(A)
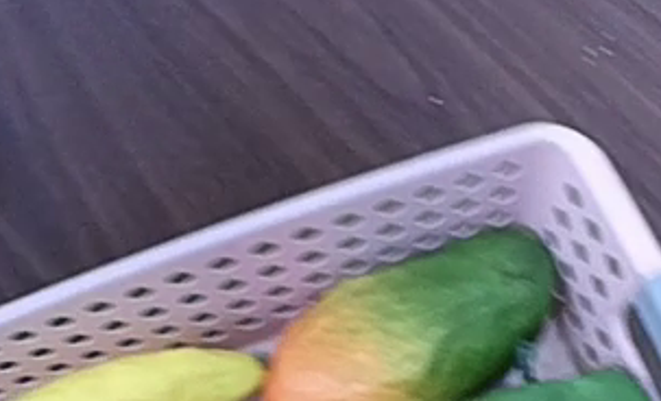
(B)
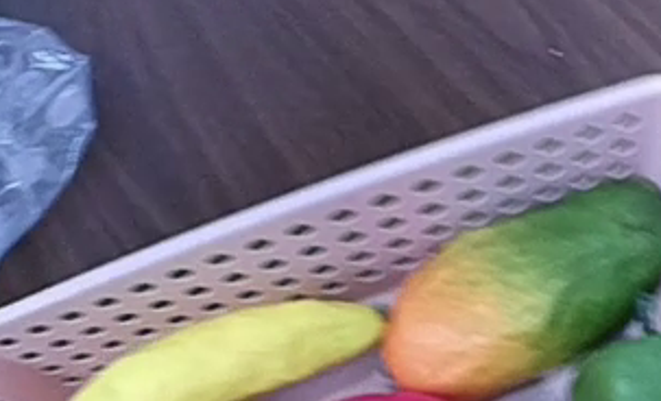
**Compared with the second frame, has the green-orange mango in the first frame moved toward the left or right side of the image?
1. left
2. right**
1

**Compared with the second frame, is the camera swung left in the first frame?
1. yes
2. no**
2

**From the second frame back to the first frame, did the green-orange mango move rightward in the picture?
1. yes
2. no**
2

